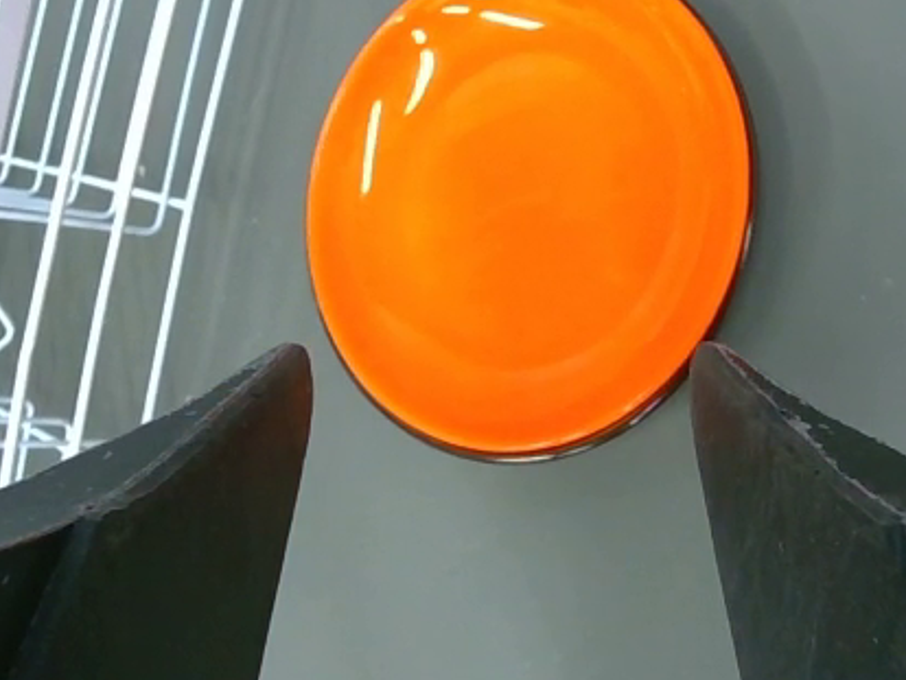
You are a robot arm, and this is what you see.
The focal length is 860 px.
Q: To get the dish rack at (51, 66) centred in the shot as soon as possible, should the camera turn left or right? Format: JSON
A: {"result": "left"}
Q: If this photo were rotated a quarter turn anticlockwise, which part would the dish rack at (51, 66) end up in, top or bottom? Format: JSON
A: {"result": "bottom"}
